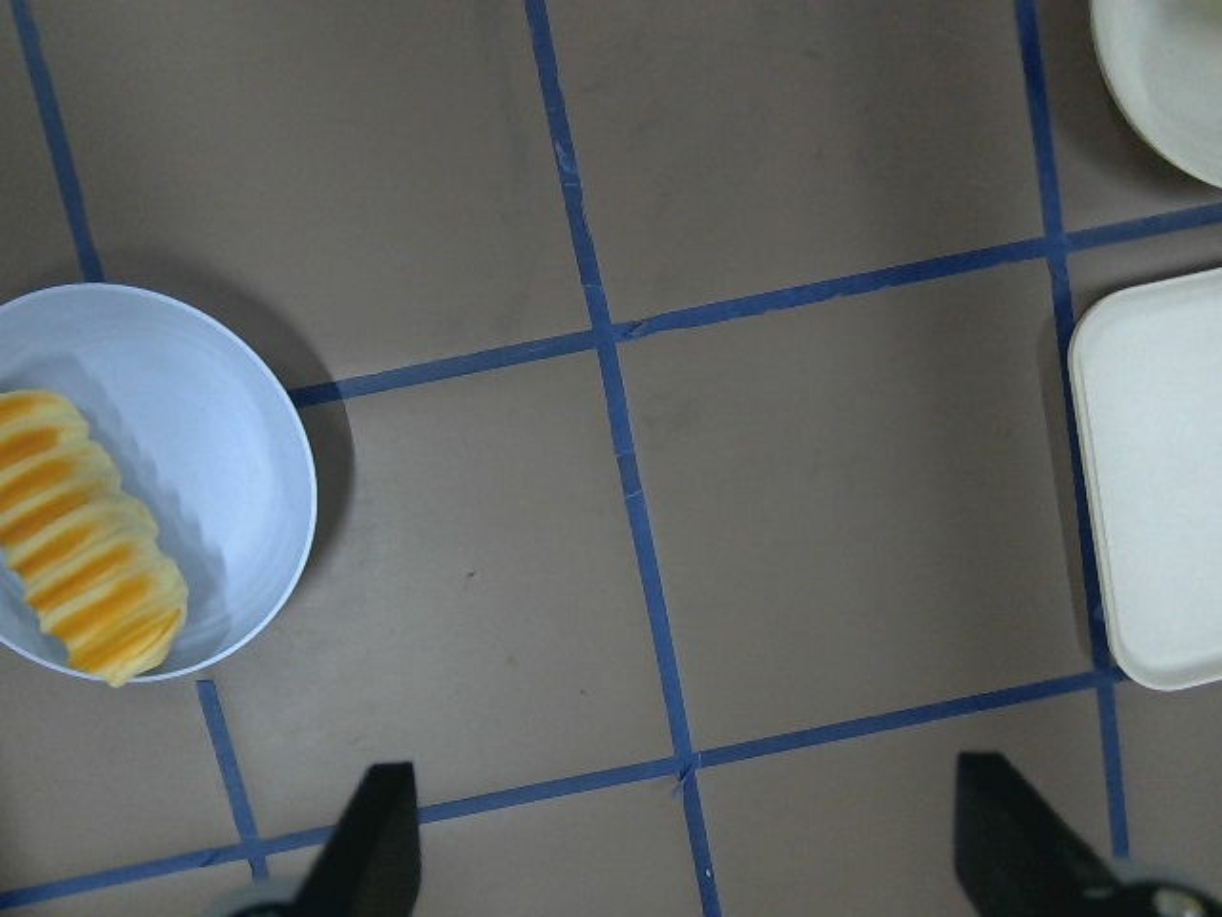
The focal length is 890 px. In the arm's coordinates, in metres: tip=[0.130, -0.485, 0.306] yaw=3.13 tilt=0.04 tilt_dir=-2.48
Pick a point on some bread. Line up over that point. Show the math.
Bread: at (77, 558)
Going straight down, the gripper lands at: (623, 515)
Gap right in the picture: about -0.261 m
Gap up in the picture: about -0.008 m
Picture right, in the arm's axes = (cos(yaw), sin(yaw)) = (cos(3.13), sin(3.13)) = (-1.000, 0.012)
Picture up, in the arm's axes = (-sin(yaw), cos(yaw)) = (-0.012, -1.000)
Move = gap right * picture right + gap up * picture up = -0.261 * (-1.000, 0.012) + (-0.008) * (-0.012, -1.000) = (0.261, 0.005) m
Target = tip + move = (0.130, -0.485) + (0.261, 0.005) = (0.391, -0.480) m
Length of the move = sqrt(0.261^2 + 0.005^2) = 0.261 m
Lined up before the move (within 0.02 m)? 0.261 >= 0.02, so no
